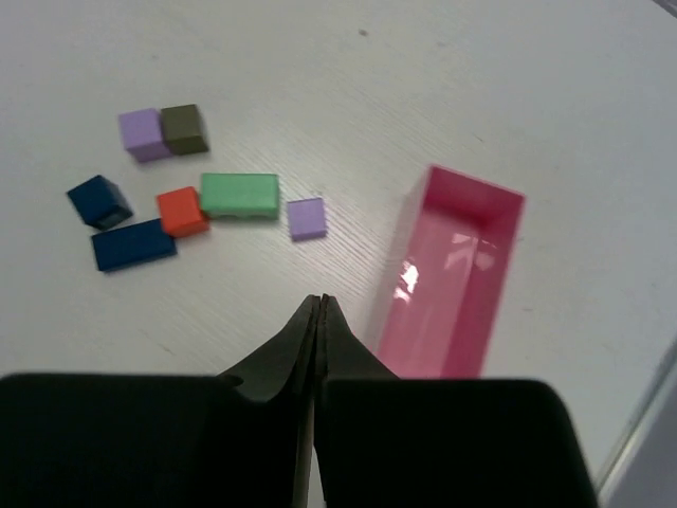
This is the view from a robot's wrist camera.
The light purple cube @ (140, 126) is the target; the vertical direction the blue cube @ (102, 206) needs to travel in the image is up.
To place the blue cube @ (102, 206) at the pink tray @ (457, 228), the robot would have to move it horizontally to the right in the image.
The way the pink tray @ (457, 228) must go, vertically in the frame, to land at the light purple cube @ (140, 126) is up.
Relative to the light purple cube @ (140, 126), the pink tray @ (457, 228) is on the right in the image.
